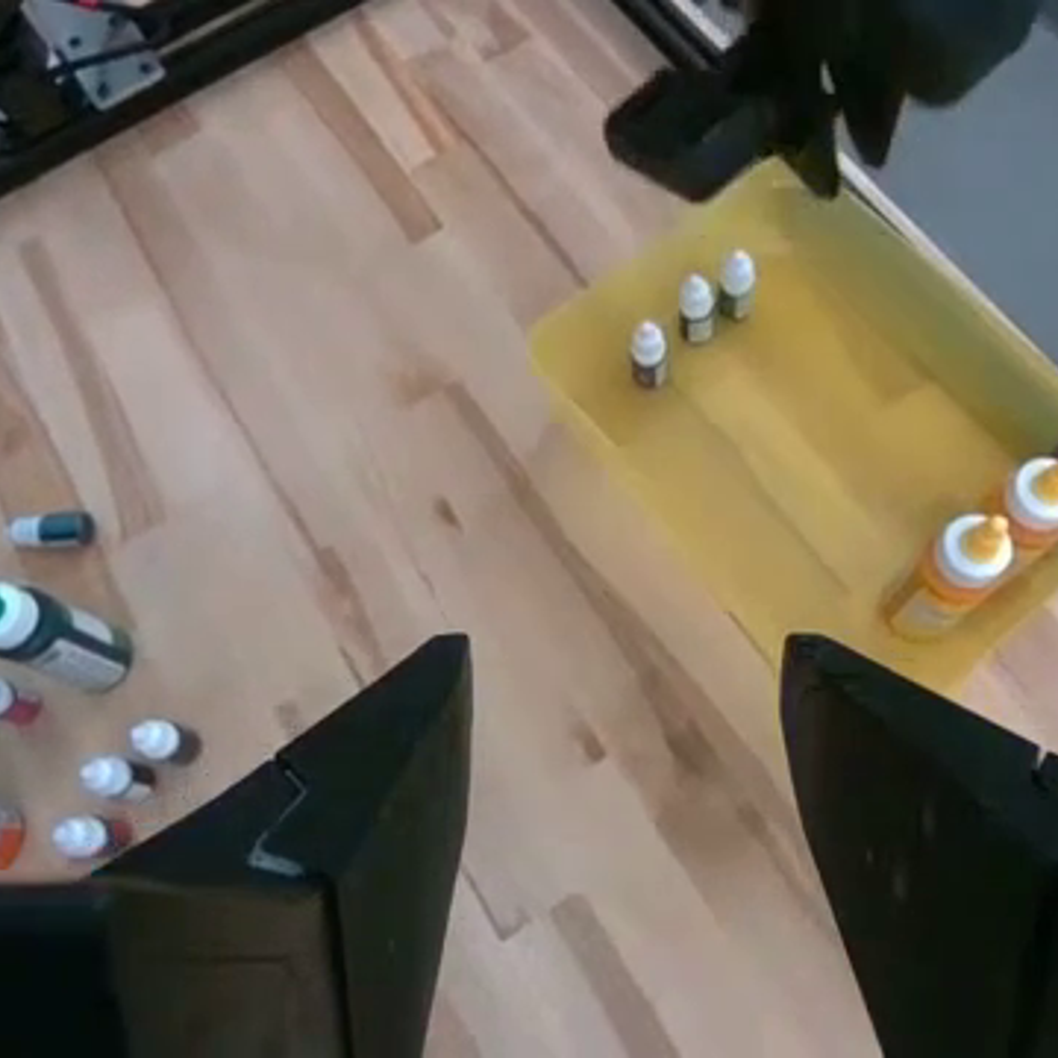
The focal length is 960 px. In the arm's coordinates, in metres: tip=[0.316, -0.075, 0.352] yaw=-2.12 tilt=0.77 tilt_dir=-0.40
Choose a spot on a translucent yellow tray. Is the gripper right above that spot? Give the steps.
Translucent yellow tray: pixel (839, 424)
Spot straight below the gripper: (696, 865)
Gap right in the image ≈ 0.088 m
Gap up in the image ≈ 0.223 m
Image right, in the arm's axes = (cos(yaw), sin(yaw)) = (cos(-2.12), sin(-2.12)) = (-0.522, -0.853)
Image up, in the arm's axes = (-sin(yaw), cos(yaw)) = (0.853, -0.522)
Move = gap right × image right + gap up × image up = 0.088 × (-0.522, -0.853) + 0.223 × (0.853, -0.522) = (0.144, -0.191) m
New position = tip + move = (0.316, -0.075) + (0.144, -0.191) = (0.460, -0.266) m
Distance to move = √(0.144² + (-0.191)²) = 0.239 m
Lined up (within 0.02 m)? 0.239 ≥ 0.02, so no
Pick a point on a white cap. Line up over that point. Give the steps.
White cap: pixel (650, 339)
Spot straight below the gripper: (696, 865)
Gap right in the image ≈ -0.008 m
Gap up in the image ≈ 0.255 m
Image right, in the arm's axes = (cos(yaw), sin(yaw)) = (cos(-2.12), sin(-2.12)) = (-0.522, -0.853)
Image up, in the arm's axes = (-sin(yaw), cos(yaw)) = (0.853, -0.522)
Move = gap right × image right + gap up × image up = -0.008 × (-0.522, -0.853) + 0.255 × (0.853, -0.522) = (0.222, -0.126) m
New position = tip + move = (0.316, -0.075) + (0.222, -0.126) = (0.538, -0.201) m
Distance to move = √(0.222² + (-0.126)²) = 0.255 m
Lined up before moving (within 0.02 m)? 0.255 ≥ 0.02, so no
